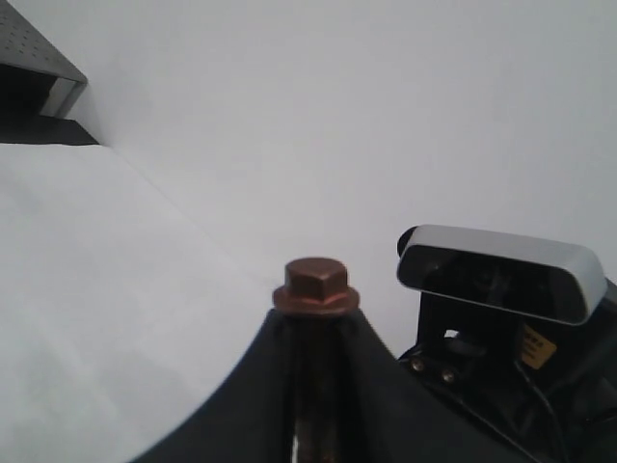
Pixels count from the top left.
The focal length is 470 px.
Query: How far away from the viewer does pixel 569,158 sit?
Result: 0.579m
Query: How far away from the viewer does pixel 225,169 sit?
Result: 0.730m
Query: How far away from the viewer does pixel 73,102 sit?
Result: 0.810m
